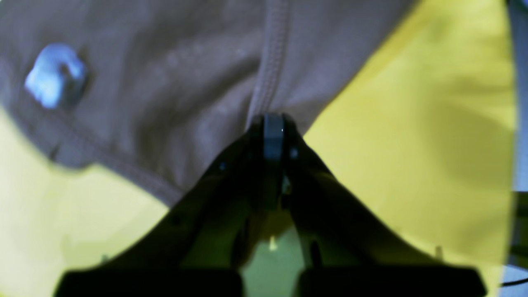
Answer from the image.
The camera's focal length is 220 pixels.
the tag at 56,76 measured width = 3.1 cm
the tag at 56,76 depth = 12.5 cm
